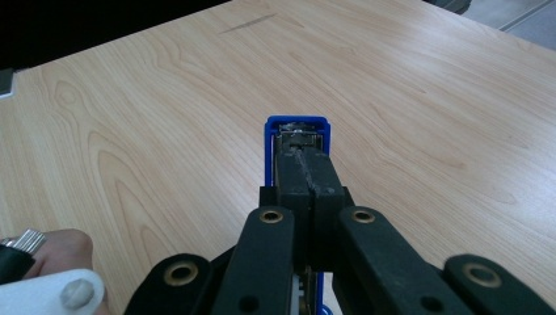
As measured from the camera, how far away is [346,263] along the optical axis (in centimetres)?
7.1

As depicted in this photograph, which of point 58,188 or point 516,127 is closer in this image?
point 58,188

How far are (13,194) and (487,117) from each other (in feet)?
1.338

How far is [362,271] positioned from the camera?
0.059 meters

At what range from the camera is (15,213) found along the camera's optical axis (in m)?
0.206

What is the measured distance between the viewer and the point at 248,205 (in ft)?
0.687

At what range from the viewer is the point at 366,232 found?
0.066m

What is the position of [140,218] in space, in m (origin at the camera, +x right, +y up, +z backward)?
(-0.098, -0.044, -0.203)

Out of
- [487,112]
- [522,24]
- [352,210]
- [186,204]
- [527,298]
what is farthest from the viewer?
[522,24]

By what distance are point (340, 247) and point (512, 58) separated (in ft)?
1.261

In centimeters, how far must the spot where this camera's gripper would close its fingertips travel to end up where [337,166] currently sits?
12.7

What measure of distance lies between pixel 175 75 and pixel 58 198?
16.2 cm

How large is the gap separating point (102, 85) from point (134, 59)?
0.052 meters

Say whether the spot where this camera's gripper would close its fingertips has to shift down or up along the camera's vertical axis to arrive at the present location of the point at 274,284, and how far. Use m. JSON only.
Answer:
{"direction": "down", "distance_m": 0.016}

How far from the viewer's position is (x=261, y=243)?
6.2 centimetres

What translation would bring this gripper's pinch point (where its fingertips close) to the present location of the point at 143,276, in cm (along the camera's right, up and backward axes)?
(-9.3, -6.8, -6.6)

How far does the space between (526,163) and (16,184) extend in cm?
41.0

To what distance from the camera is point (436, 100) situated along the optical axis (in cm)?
28.3

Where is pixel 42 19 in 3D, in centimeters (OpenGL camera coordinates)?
(-39.3, 23.1, -47.5)

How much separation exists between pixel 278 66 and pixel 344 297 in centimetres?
28.3

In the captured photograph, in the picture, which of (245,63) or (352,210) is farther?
(245,63)

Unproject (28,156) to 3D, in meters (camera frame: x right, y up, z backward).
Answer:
(-0.210, 0.000, -0.238)

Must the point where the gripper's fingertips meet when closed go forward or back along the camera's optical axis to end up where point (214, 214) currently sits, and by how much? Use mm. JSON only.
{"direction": "forward", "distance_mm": 93}

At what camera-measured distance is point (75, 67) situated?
1.042 ft

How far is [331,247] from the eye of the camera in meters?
0.080

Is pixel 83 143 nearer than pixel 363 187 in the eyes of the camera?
No

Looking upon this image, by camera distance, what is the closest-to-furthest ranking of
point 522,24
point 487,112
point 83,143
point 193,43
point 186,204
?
point 186,204 → point 83,143 → point 487,112 → point 193,43 → point 522,24
